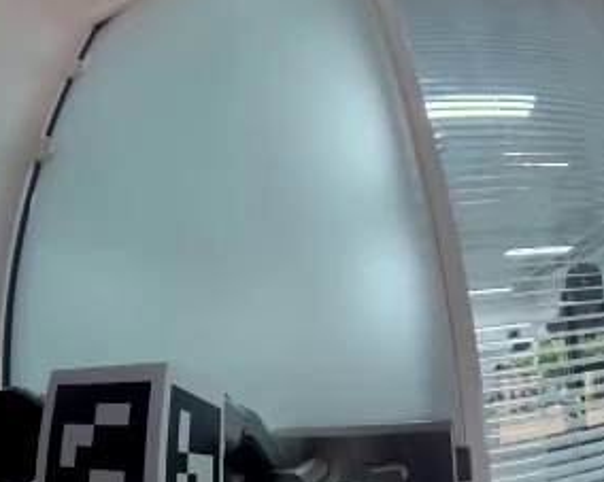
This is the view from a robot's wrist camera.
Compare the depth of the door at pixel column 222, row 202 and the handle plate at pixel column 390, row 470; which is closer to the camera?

The handle plate

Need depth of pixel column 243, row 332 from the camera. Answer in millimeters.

479 mm

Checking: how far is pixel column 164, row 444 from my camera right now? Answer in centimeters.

10.4 cm

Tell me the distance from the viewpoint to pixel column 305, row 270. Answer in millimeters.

497 mm

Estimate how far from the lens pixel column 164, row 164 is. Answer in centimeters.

66.0 cm

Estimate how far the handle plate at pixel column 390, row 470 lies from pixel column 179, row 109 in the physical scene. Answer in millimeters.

783 mm

